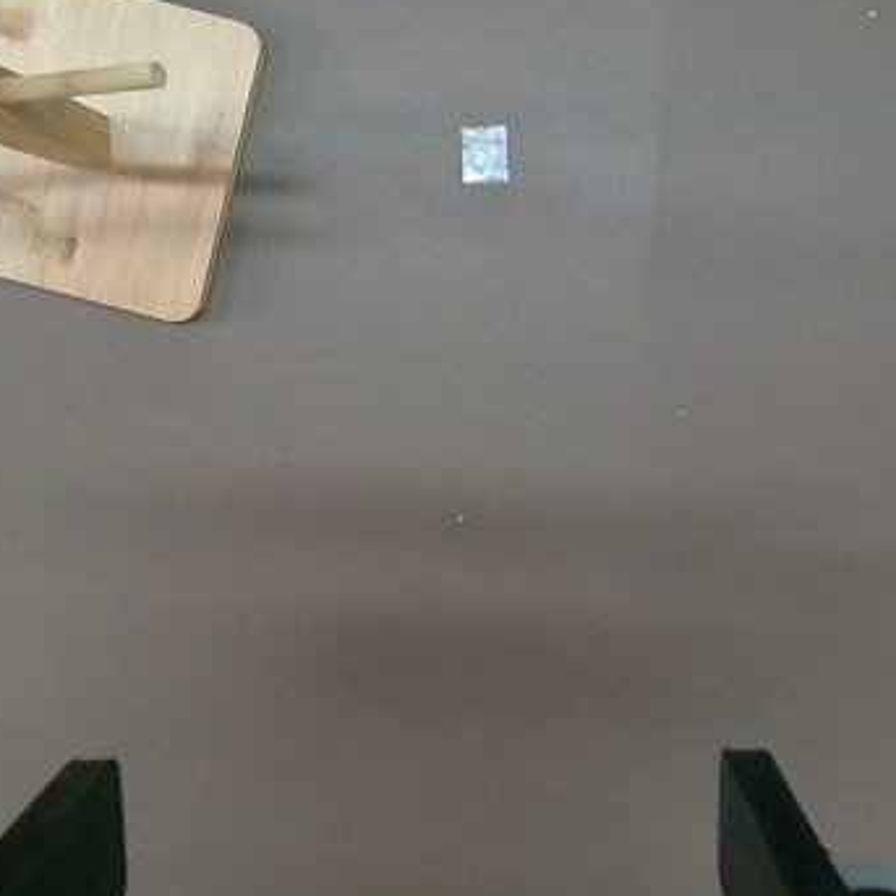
Report fingertip-to-wooden peg at (131, 77) range. Report lengths in centimeters. Leave out the unit. Answer: 30.8
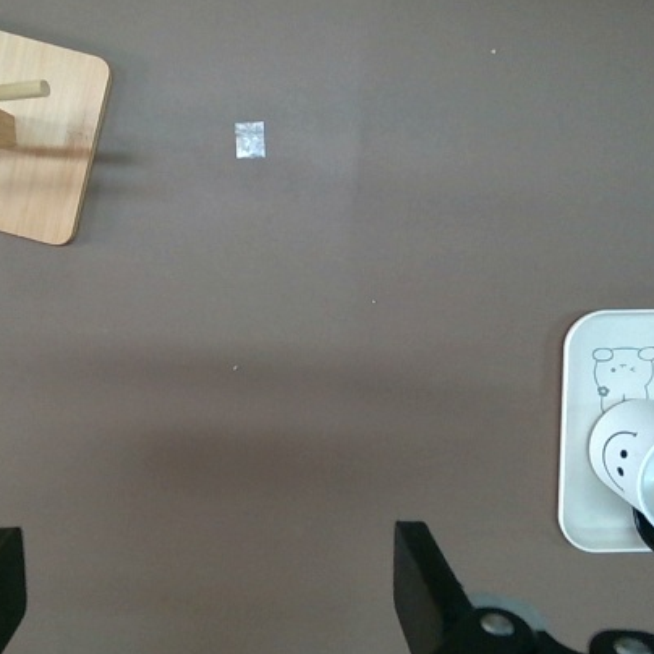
Report fingertip-to-wooden peg at (18, 91) range. Report lengths in centimeters. Leave out the unit. Answer: 31.1
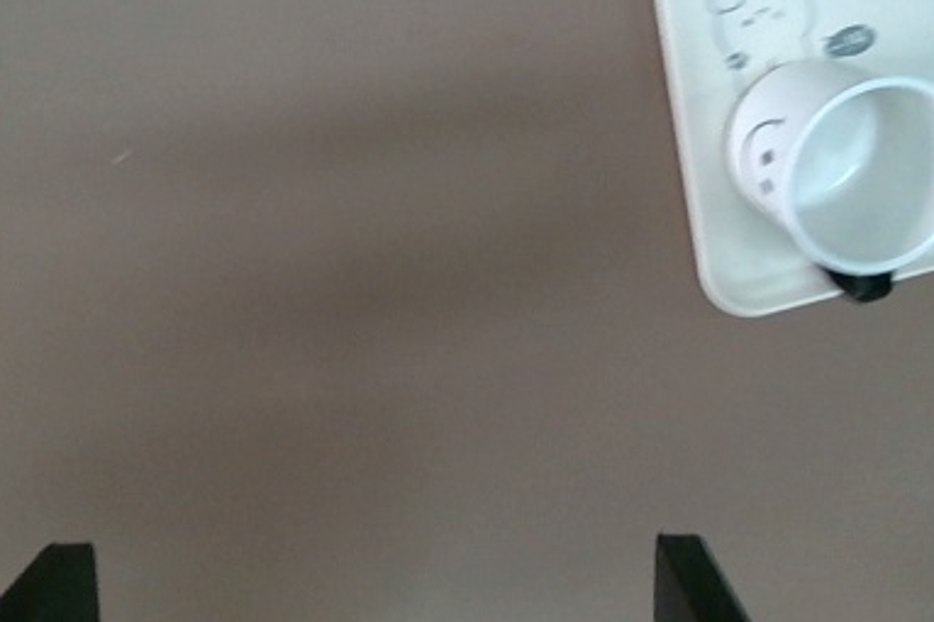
Report fingertip-to-cup range. Report lengths in centimeters. Leave out the unit. Answer: 43.9
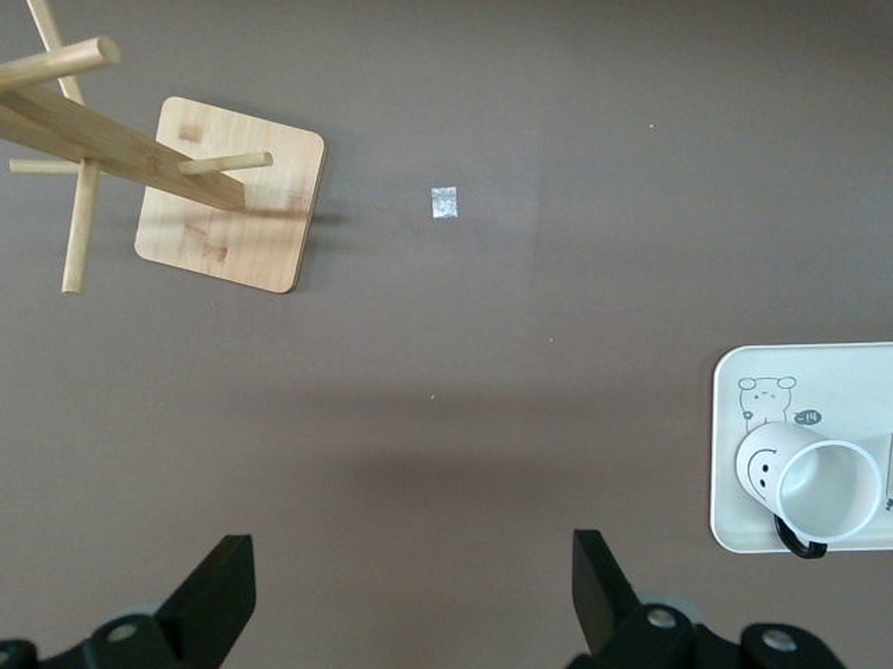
Report fingertip-to-wooden peg at (88, 174) range. Report lengths in centimeters. Leave out the unit. Answer: 30.1
